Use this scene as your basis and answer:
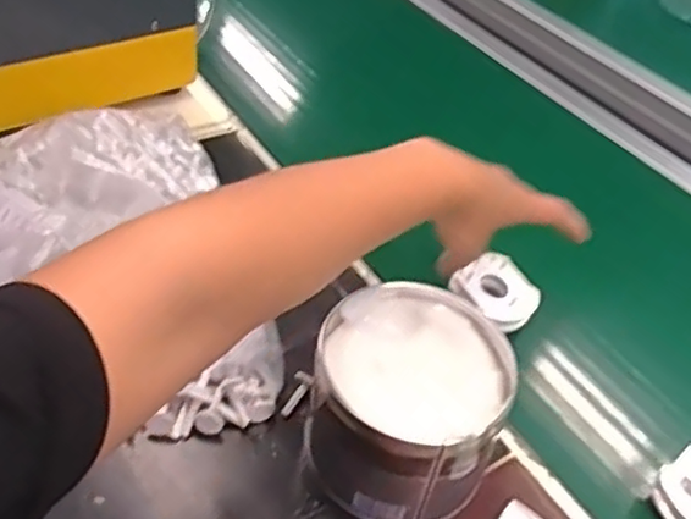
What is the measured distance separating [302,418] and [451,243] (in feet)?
0.569

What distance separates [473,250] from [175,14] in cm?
41.1

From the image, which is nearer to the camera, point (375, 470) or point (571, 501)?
point (375, 470)

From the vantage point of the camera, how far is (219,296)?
35.5 cm

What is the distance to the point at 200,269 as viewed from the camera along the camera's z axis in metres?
0.347

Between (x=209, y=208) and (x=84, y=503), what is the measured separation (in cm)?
25.4

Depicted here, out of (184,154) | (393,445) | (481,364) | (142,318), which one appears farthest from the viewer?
(184,154)

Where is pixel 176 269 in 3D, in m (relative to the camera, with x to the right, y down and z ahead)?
(-0.078, 0.004, 0.339)

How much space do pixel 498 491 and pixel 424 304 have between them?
0.449ft

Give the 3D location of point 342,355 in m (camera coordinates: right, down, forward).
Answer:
(-0.003, 0.065, 0.524)

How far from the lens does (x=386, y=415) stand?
1.600ft

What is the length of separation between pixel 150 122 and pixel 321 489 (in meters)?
0.376

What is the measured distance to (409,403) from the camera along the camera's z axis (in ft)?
1.638

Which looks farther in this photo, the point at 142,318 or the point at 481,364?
the point at 481,364

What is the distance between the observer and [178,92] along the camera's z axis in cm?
83.6

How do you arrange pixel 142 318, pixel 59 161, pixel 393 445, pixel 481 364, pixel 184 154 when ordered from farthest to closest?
pixel 184 154
pixel 59 161
pixel 481 364
pixel 393 445
pixel 142 318

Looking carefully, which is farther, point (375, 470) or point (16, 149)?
point (16, 149)

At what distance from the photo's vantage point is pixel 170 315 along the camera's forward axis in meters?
0.333

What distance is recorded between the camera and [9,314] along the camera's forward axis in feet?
0.979

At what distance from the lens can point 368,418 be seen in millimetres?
487

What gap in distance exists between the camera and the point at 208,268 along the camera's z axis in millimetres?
350

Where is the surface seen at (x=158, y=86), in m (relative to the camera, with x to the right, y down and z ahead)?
(-0.211, -0.195, 0.810)

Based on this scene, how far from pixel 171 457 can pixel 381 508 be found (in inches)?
5.99
